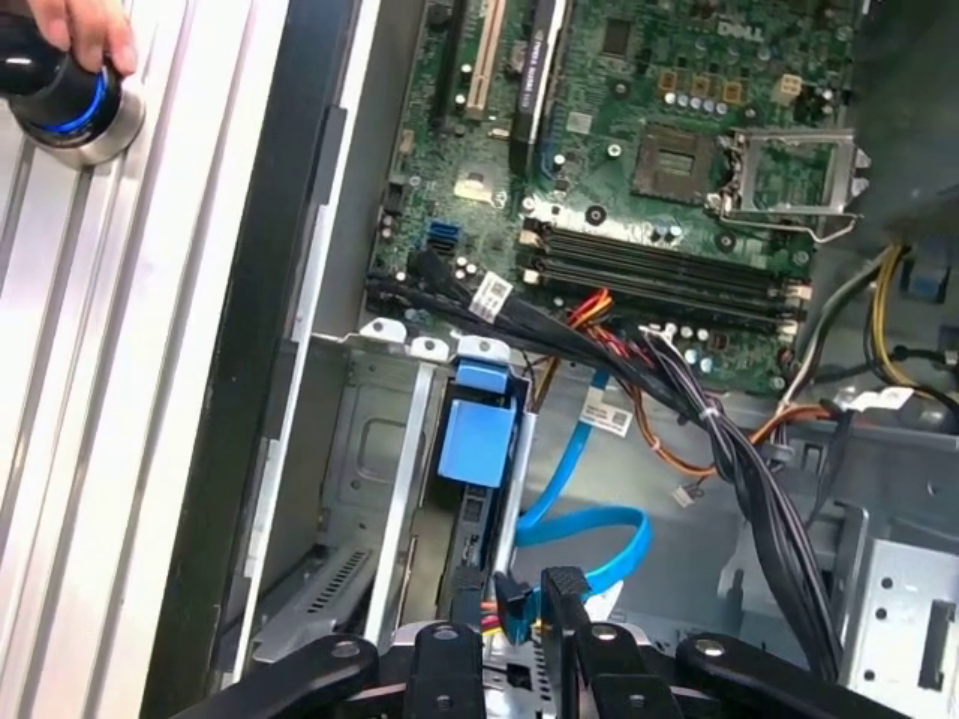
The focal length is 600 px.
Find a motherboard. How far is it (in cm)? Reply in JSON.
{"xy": [651, 150], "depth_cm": 33.7}
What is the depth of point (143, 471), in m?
0.36
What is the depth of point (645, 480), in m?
0.35
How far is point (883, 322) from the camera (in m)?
0.34
